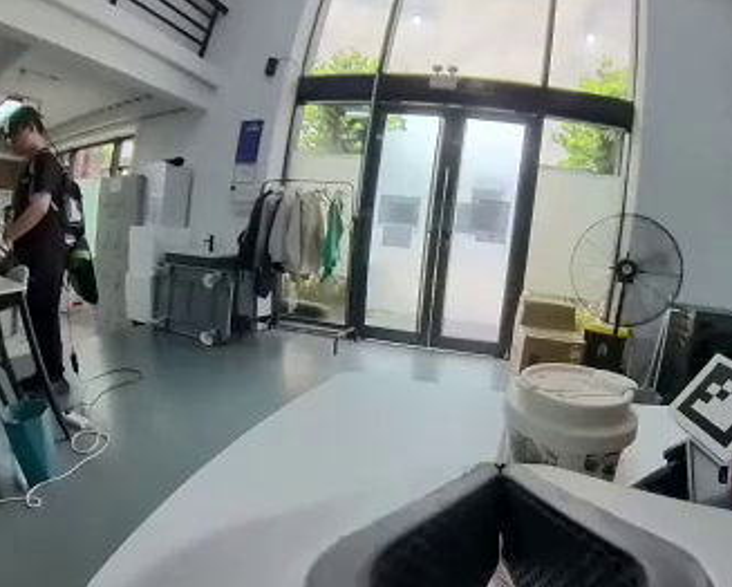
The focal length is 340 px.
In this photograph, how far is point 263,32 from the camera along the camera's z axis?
3.554m

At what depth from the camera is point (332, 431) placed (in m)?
0.499

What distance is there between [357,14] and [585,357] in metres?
4.515

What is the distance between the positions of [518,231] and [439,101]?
1.565 meters

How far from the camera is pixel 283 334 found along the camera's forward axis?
376.9cm

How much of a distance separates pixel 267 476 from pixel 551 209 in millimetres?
3281

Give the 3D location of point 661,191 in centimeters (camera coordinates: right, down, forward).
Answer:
(254.7, -97.5, 215.1)

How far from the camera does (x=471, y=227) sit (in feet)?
10.485

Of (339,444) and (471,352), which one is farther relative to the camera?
(471,352)

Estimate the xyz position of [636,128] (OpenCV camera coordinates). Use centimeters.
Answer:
(240.7, -163.9, 227.7)

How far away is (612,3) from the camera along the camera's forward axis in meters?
2.325

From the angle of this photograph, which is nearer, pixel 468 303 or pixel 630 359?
pixel 630 359

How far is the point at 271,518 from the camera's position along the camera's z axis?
325 mm

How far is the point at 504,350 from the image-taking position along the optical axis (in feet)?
10.396

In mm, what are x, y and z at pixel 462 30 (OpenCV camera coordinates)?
(812, -2861, 3025)

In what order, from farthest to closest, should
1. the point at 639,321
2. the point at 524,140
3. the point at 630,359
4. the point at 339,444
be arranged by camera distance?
the point at 524,140 → the point at 630,359 → the point at 639,321 → the point at 339,444

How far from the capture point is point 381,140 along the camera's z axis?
11.347 feet

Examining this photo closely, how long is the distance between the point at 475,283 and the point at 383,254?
999 mm

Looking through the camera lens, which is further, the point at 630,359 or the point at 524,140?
the point at 524,140

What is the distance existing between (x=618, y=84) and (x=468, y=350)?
3248 mm

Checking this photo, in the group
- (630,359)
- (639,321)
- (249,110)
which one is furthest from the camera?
(249,110)

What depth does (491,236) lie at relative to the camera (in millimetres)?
3128

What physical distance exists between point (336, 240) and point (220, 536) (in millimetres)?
2900
